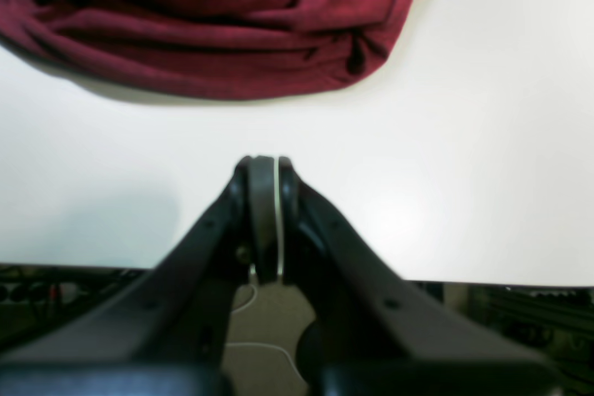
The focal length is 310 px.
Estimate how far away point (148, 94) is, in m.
0.166
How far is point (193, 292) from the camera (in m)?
0.063
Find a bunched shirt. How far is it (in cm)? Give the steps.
Pixel: (207, 50)
Edges: (25, 50), (391, 50)
Size in pixels = 391 - 25 = 366 px
Actual size ≈ 20.3 cm
Distance = focal length · actual size / size in pixels = 310 · 20.3 / 366 = 17.2 cm
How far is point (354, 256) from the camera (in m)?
0.072
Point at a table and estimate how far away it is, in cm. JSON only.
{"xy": [473, 167], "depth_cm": 19.6}
